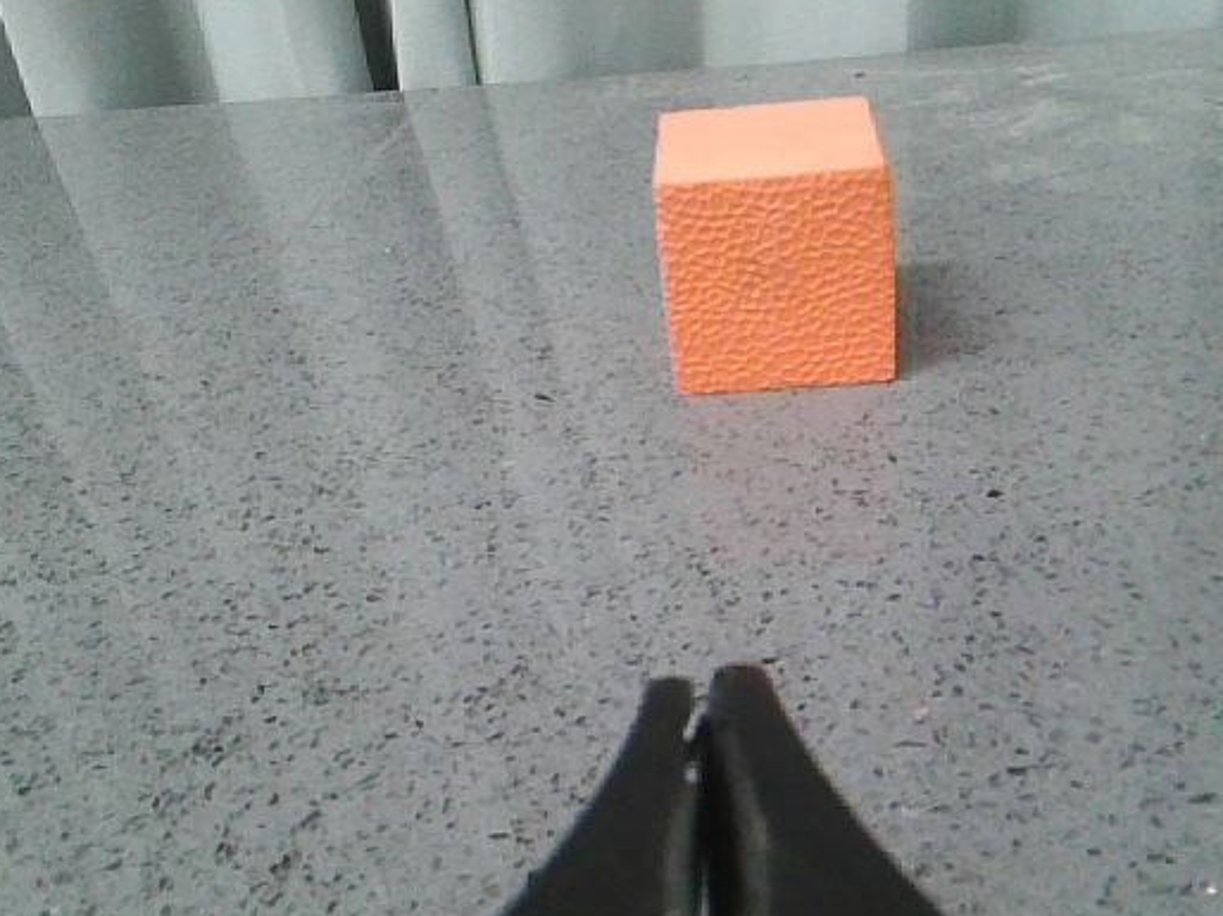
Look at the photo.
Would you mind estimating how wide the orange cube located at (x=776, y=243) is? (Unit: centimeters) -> Probably around 5.8 cm.
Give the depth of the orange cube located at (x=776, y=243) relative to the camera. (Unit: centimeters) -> The camera is 29.3 cm from the orange cube located at (x=776, y=243).
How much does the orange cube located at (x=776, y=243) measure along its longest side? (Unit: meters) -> I'd put the orange cube located at (x=776, y=243) at 0.083 m.
